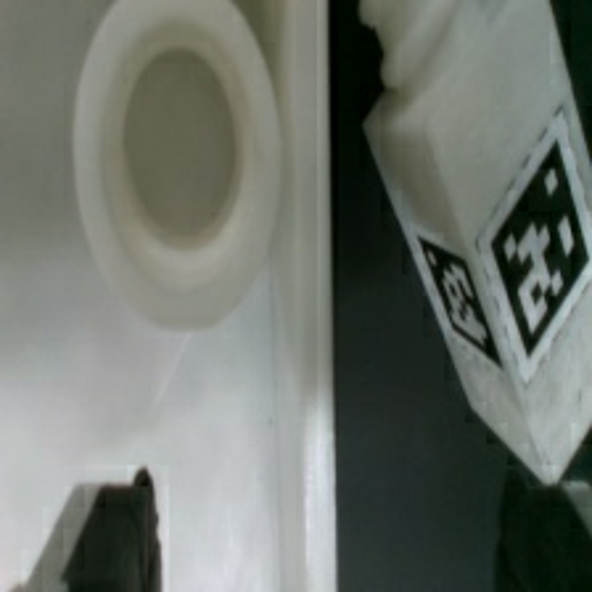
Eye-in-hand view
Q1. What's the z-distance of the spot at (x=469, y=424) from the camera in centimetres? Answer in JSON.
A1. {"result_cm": 13.0}

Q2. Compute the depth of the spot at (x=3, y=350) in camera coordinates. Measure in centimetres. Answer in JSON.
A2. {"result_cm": 9.1}

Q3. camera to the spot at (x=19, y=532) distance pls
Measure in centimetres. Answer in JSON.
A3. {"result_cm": 9.7}

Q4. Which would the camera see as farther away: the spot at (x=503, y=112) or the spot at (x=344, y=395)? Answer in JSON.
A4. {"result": "spot at (x=344, y=395)"}

